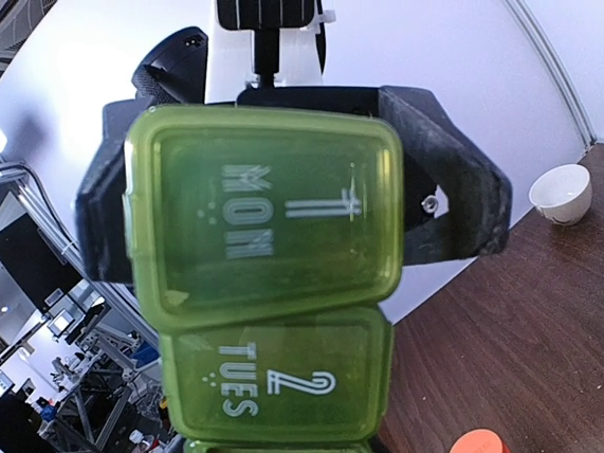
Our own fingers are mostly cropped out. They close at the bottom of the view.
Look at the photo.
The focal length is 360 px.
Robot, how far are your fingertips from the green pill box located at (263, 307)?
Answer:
roughly 0.055 m
